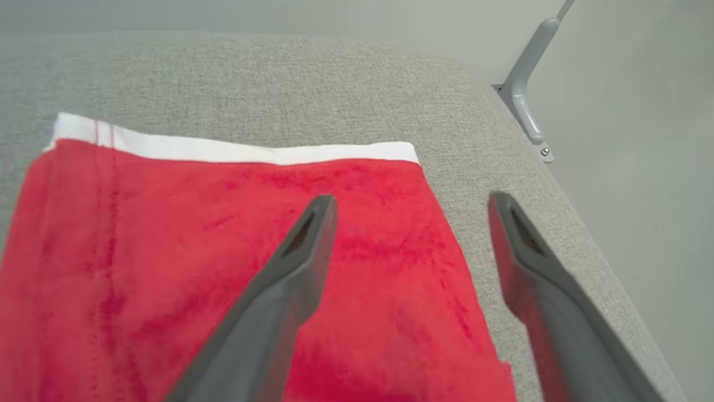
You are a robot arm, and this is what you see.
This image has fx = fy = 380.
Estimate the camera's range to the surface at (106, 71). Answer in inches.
8.5 in
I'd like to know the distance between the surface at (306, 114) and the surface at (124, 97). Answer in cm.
9.3 cm
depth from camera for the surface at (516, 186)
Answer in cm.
24.4 cm
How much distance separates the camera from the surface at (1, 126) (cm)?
18.3 cm
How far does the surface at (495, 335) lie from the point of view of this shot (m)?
0.180 m
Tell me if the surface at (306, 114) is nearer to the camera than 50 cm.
yep
